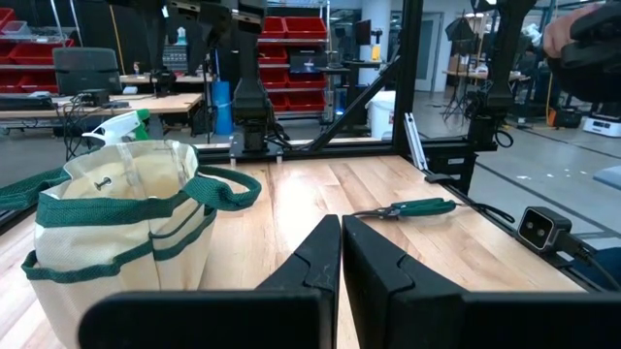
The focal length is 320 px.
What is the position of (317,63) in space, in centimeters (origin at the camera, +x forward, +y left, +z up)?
(303.0, -4.4, 110.3)

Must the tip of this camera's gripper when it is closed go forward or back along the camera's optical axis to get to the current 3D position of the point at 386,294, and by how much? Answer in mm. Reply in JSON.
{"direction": "back", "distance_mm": 49}

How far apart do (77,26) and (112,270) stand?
385.2cm

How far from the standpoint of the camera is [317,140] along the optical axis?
0.78 m

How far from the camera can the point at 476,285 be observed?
1.158ft

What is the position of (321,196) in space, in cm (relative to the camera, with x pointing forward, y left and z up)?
(57.6, -1.5, -3.4)

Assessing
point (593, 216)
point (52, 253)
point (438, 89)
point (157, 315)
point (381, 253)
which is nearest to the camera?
point (157, 315)

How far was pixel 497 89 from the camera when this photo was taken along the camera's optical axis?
2.247ft

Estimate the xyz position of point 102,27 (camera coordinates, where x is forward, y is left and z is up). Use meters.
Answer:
(3.081, 2.092, 1.490)

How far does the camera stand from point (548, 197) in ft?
7.17

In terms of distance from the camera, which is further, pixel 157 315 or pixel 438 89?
pixel 438 89

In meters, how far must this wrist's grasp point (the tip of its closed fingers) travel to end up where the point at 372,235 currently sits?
0.02

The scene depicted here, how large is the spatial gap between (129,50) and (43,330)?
360.0cm

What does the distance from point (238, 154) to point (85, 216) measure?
1.707ft

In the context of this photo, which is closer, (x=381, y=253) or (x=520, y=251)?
(x=381, y=253)

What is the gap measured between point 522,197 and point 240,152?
7.235ft

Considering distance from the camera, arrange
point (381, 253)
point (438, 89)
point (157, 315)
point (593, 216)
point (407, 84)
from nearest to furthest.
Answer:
point (157, 315) → point (381, 253) → point (407, 84) → point (593, 216) → point (438, 89)

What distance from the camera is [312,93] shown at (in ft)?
10.61

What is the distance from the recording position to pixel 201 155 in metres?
0.73

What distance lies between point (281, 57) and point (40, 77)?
7.908ft

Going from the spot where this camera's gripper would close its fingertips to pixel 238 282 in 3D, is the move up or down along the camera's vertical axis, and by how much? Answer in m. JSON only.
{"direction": "down", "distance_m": 0.101}

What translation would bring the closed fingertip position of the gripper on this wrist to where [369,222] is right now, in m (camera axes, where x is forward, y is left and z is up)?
(0.377, -0.076, -0.050)

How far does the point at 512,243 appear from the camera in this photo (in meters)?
0.43

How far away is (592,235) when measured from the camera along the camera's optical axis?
1757mm

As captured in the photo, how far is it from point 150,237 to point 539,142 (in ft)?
13.86

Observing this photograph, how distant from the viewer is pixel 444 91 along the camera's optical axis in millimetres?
4185

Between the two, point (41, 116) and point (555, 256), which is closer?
point (555, 256)
